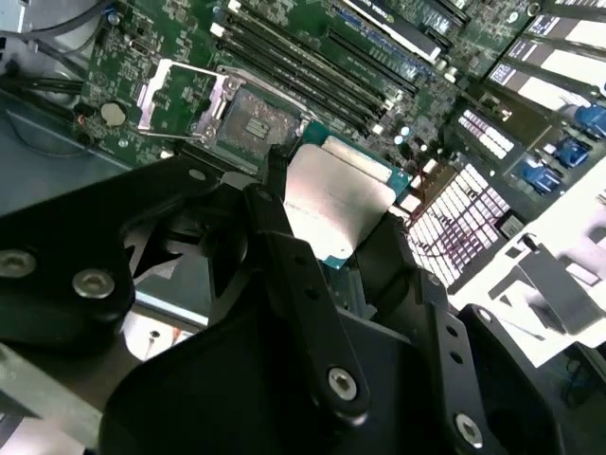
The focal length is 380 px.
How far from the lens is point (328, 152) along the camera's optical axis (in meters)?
0.13

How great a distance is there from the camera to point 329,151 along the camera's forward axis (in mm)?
134

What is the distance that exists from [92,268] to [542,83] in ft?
1.23

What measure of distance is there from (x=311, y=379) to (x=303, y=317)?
1.3 cm

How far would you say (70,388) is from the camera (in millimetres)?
56

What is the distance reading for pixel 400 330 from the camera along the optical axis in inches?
4.08

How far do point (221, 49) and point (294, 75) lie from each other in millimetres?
61

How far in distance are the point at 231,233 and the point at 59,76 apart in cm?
31.7

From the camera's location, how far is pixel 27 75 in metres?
0.32

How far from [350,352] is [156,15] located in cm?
30.9

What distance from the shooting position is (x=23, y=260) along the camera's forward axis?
0.06 metres

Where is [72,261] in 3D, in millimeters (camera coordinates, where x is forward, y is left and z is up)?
(64, 40, -6)

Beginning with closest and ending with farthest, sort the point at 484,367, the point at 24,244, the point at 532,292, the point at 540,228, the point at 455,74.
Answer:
the point at 24,244, the point at 484,367, the point at 540,228, the point at 455,74, the point at 532,292

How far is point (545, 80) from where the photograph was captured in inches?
9.85

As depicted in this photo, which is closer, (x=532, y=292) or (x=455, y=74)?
(x=455, y=74)

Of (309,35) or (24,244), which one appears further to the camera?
(309,35)

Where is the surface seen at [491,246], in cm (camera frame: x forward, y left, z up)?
(23.6, -12.0, -1.3)

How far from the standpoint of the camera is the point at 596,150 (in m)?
0.21

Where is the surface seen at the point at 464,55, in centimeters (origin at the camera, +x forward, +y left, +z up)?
(30.2, -13.2, 13.8)

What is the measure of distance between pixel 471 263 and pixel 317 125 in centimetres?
16.8

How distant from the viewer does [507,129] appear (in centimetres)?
25.8

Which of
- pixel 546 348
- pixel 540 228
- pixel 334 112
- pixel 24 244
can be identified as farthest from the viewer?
pixel 546 348

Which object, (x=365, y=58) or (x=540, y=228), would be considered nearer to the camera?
(x=540, y=228)
